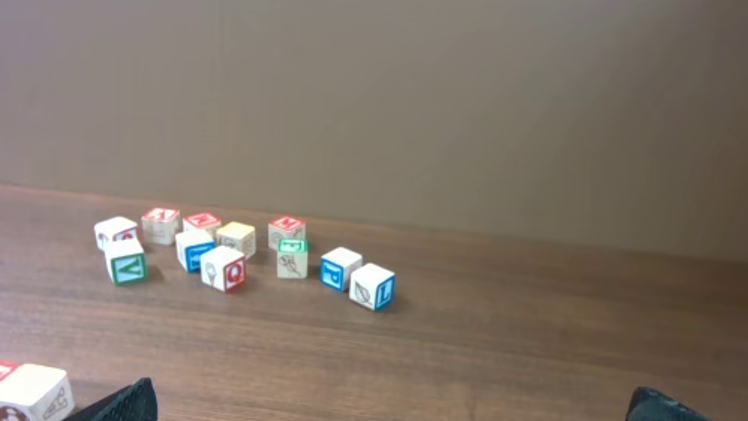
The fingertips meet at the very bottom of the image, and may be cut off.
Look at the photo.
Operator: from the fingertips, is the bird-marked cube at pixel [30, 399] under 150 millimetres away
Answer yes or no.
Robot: no
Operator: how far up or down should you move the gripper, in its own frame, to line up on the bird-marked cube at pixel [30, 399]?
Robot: down: 139 millimetres
